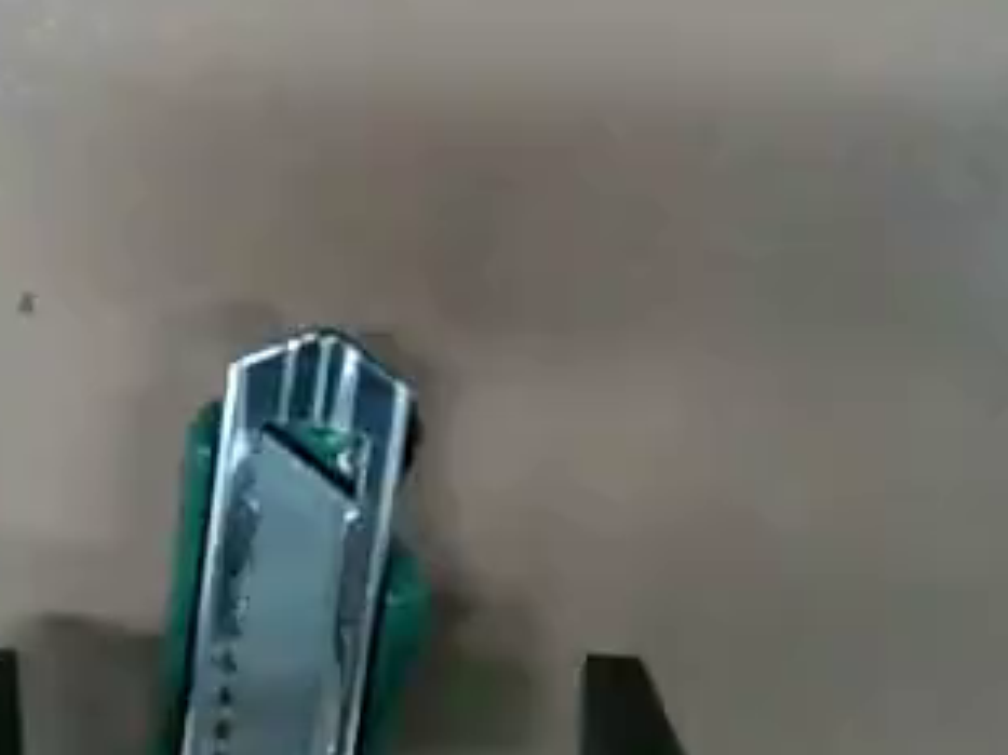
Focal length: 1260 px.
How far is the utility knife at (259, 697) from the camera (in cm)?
14.8
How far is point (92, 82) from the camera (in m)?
0.151
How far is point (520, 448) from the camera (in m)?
0.159
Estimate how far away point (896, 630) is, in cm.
16.3
